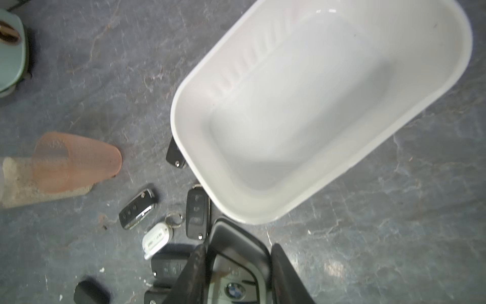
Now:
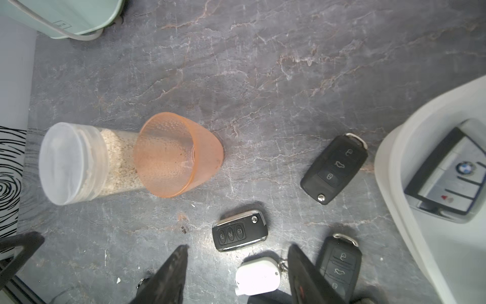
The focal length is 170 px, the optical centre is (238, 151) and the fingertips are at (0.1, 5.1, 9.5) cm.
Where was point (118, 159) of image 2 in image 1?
[15, 175]
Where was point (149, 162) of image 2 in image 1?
[46, 174]
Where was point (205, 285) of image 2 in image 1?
[127, 265]
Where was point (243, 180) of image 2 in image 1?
[138, 171]
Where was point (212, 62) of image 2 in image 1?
[102, 92]
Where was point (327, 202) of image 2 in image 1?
[183, 165]
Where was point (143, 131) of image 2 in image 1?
[36, 152]
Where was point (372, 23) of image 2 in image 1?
[188, 45]
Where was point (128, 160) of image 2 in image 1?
[26, 175]
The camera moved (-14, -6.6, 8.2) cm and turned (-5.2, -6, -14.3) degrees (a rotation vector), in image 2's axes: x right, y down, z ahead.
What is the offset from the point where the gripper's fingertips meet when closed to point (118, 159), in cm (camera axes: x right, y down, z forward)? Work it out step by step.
Match in image 1: (15, 175)
Lens distortion: small
Without the rotation = (15, 175) rotated by (5.2, 6, 14.3) degrees = (59, 110)
Disparity in x = 59 − 118 = -59 px
Pixels from centre = 59 − 238 = -179 px
Depth = (focal length × move right − pixels from centre × move ahead) ÷ disparity = (170 × (-14) − (-179) × 8.2) ÷ (-59) = (-2380 − (-1467.8)) ÷ (-59) = -912.2 ÷ (-59) = 15.5 cm
Right of the camera = (x − centre x) × depth ÷ focal length = (118 − 238) × 15.5 ÷ 170 = -10.9 cm
Down from the camera = (y − centre y) × depth ÷ focal length = (159 − 151) × 15.5 ÷ 170 = 0.7 cm
Offset = (right, down, depth) − fingertips = (-10.9, 0.7, 15.5) − (0.1, 5.1, 9.5) = (-11.0, -4.4, 6.0) cm
Between the fingers? no
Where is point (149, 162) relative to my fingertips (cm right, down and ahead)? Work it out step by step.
Match in image 1: (46, 174)
Lens distortion: small
Without the rotation = (46, 174) rotated by (5.2, 6, 14.3) degrees = (84, 116)
Disparity in x = 84 − 149 = -65 px
Pixels from centre = 84 − 238 = -154 px
Depth = (focal length × move right − pixels from centre × move ahead) ÷ disparity = (170 × (-14) − (-154) × 8.2) ÷ (-65) = (-2380 − (-1262.8)) ÷ (-65) = -1117.2 ÷ (-65) = 17.2 cm
Right of the camera = (x − centre x) × depth ÷ focal length = (149 − 238) × 17.2 ÷ 170 = -9.0 cm
Down from the camera = (y − centre y) × depth ÷ focal length = (162 − 151) × 17.2 ÷ 170 = 1.1 cm
Offset = (right, down, depth) − fingertips = (-9.0, 1.1, 17.2) − (0.1, 5.1, 9.5) = (-9.1, -4.0, 7.7) cm
Between the fingers? no
